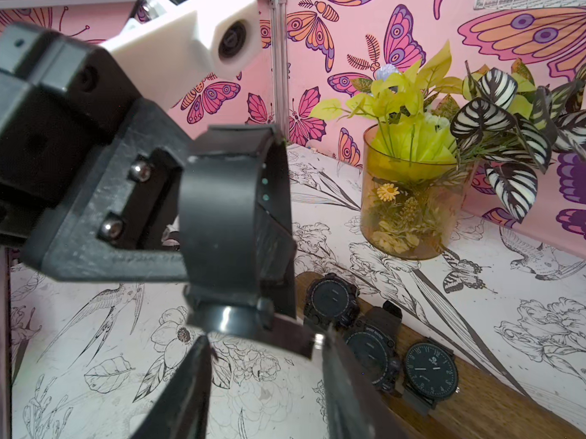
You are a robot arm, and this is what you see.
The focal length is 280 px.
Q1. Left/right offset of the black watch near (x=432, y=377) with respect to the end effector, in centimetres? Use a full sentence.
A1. The lateral offset of the black watch near (x=432, y=377) from the gripper fingertips is 13.5 cm to the right.

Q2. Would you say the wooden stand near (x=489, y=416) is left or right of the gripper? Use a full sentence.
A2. Aligning the TCP with the wooden stand near (x=489, y=416) requires a shift to the right.

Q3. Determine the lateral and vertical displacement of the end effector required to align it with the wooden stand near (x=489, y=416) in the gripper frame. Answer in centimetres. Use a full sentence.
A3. To line the gripper up with the wooden stand near (x=489, y=416) in its own frame, it should move 16.6 cm to the right and 15.0 cm down.

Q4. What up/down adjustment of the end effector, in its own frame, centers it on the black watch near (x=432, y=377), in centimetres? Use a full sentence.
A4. For the arm to point straight at the black watch near (x=432, y=377), its up/down shift in the tool frame is 14.5 cm down.

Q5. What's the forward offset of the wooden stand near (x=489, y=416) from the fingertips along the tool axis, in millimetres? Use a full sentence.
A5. To be level with the wooden stand near (x=489, y=416), the gripper must still advance 59 mm.

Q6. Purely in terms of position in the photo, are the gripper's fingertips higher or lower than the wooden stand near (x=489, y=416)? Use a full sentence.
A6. The gripper's fingertips are higher in the photo.

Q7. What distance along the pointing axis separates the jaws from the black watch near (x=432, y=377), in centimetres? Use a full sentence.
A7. The forward distance from the fingertips along the tool axis to the black watch near (x=432, y=377) is 8.3 cm.

